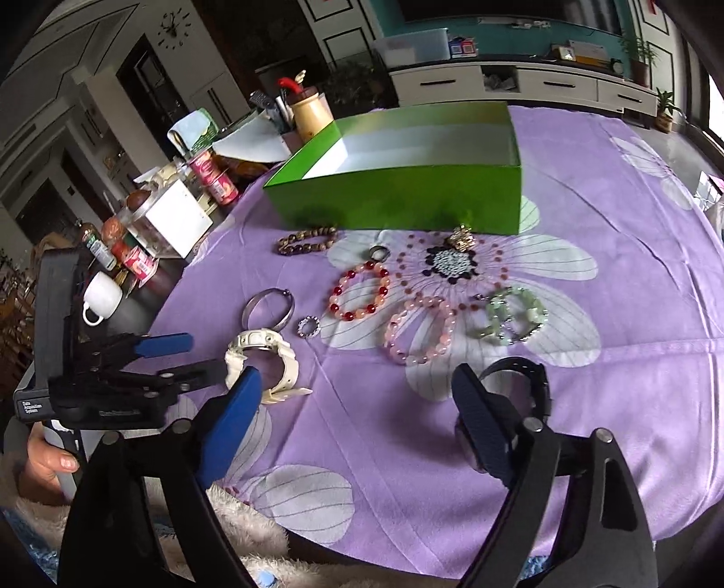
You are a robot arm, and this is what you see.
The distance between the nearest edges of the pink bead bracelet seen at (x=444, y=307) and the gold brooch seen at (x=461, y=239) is 5 centimeters.
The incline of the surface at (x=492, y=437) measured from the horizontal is 65°.
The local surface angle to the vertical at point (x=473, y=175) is 1°.
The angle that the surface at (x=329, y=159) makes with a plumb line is 2°.
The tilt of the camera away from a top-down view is 42°.
